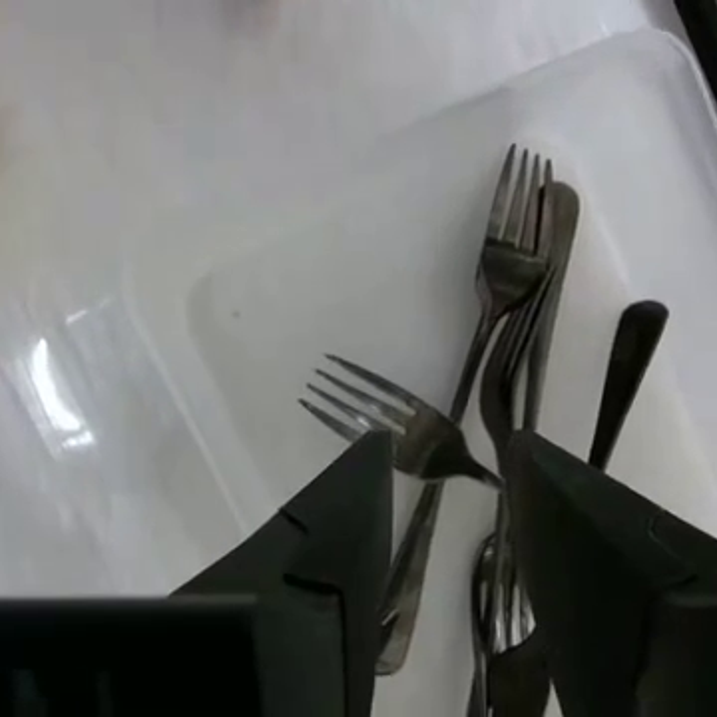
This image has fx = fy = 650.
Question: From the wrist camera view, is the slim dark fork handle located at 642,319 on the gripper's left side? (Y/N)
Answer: N

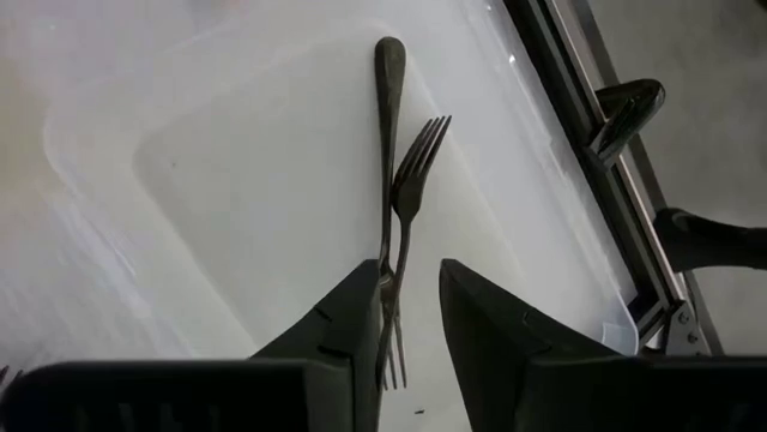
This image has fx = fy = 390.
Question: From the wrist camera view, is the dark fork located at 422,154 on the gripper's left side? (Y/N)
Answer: N

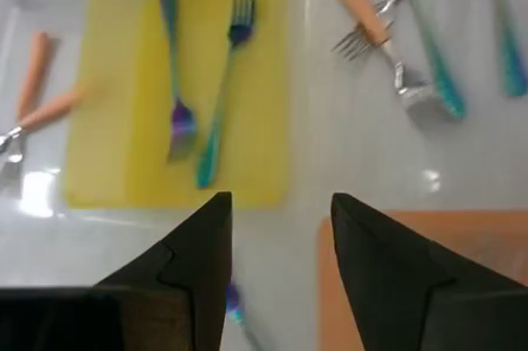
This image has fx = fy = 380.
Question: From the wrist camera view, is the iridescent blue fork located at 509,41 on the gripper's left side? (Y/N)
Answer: N

